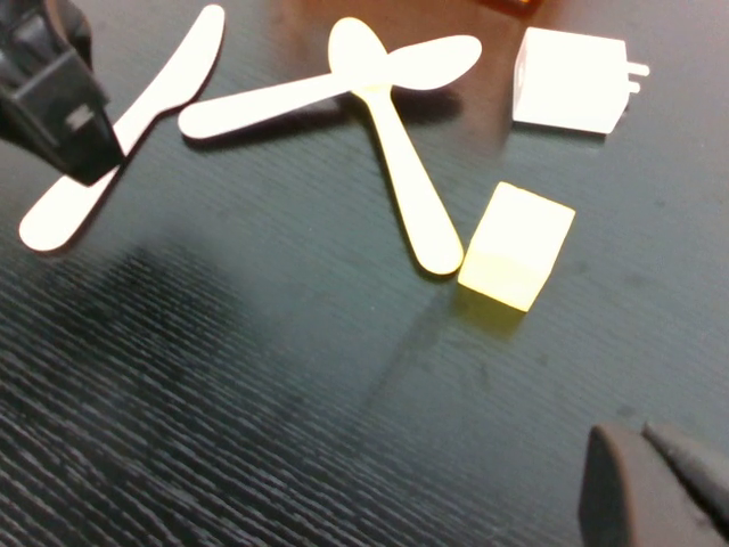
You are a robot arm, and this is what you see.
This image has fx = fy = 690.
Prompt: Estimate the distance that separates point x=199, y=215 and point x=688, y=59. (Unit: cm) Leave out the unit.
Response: 30

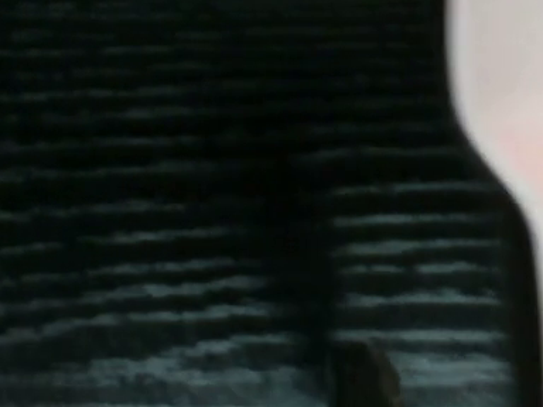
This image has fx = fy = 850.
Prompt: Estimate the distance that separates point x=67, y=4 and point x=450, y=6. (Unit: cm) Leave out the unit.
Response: 6

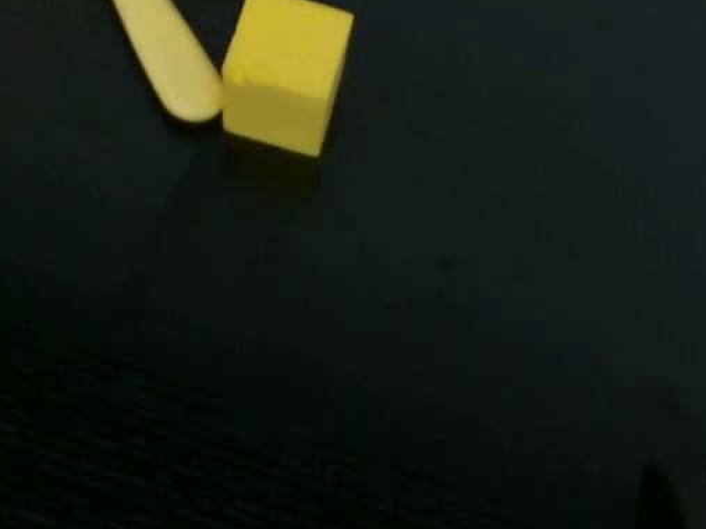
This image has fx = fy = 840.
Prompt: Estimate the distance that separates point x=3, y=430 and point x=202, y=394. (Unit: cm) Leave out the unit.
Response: 6

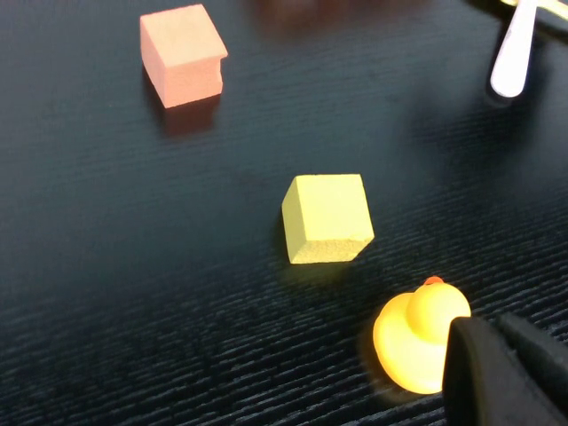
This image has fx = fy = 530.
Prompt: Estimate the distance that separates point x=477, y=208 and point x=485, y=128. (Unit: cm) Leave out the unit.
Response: 7

